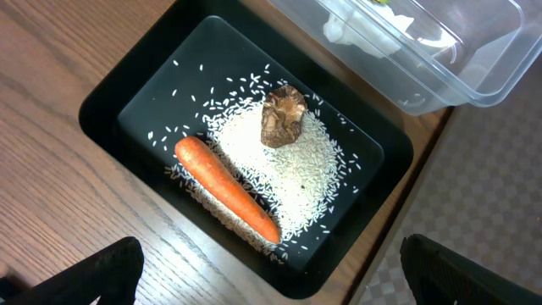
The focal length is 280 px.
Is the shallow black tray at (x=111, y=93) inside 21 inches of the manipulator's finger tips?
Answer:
Yes
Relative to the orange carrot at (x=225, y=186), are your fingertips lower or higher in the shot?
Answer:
Lower
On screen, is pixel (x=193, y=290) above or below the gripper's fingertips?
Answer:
Below
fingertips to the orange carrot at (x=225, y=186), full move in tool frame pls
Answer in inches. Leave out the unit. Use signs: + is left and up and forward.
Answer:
(+1.7, -2.8, +5.8)
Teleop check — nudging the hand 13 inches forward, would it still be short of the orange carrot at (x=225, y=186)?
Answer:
No
